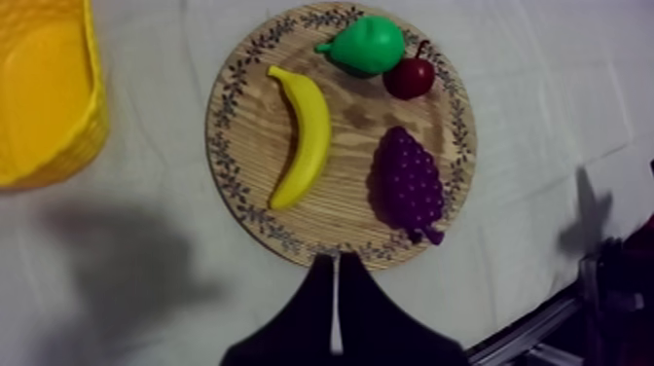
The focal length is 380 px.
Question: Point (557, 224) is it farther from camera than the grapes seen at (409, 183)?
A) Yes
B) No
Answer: A) Yes

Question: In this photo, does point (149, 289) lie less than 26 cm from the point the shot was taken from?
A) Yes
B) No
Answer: B) No

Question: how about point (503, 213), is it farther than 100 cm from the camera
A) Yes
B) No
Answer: B) No

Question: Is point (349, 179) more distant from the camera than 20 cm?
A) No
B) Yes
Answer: B) Yes

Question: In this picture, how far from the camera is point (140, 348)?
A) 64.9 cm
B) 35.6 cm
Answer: B) 35.6 cm

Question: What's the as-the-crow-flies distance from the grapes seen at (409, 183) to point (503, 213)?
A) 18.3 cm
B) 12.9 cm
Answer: A) 18.3 cm

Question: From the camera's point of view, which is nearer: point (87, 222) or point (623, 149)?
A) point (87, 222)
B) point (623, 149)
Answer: A) point (87, 222)

